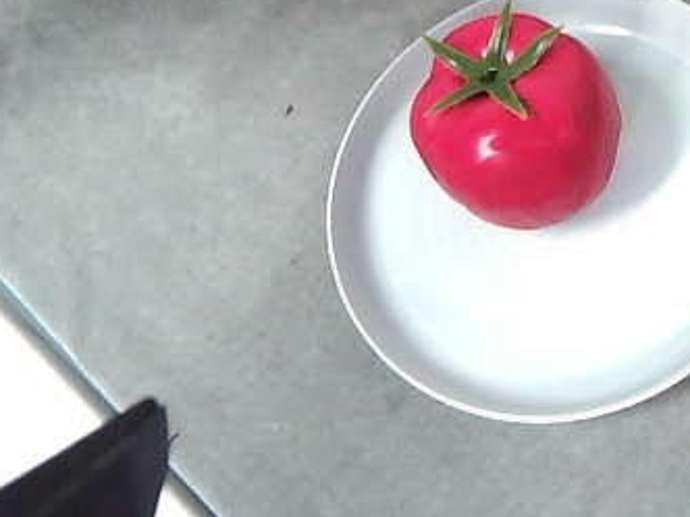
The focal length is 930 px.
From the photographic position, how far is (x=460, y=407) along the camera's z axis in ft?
1.16

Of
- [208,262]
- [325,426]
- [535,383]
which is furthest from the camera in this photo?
[208,262]

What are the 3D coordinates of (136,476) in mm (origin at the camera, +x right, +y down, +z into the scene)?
(-24, 25, 115)

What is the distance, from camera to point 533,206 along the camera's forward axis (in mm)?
330

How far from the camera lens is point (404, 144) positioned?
40.7 cm

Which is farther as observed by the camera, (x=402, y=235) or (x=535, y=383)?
(x=402, y=235)

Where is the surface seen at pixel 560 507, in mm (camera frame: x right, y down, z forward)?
(78, 91, 341)

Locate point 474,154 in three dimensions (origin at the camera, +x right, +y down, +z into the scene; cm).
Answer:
(4.5, -3.6, 32.3)

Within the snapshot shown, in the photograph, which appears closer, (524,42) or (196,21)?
(524,42)

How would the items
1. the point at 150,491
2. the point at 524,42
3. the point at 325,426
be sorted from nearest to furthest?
the point at 150,491
the point at 524,42
the point at 325,426

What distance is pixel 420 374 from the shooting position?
1.196 ft

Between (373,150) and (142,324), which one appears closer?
(373,150)

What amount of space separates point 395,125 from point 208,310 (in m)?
0.12

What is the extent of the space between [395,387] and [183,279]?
12.0cm

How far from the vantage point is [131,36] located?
0.51 meters

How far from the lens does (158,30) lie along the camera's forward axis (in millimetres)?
499

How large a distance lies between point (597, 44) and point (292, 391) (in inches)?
7.68

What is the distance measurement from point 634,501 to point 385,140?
18.0 centimetres

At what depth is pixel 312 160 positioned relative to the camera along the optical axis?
1.421 feet

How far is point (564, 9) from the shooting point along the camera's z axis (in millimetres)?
388

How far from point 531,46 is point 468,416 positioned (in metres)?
0.14

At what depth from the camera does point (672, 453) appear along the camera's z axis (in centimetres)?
32.9
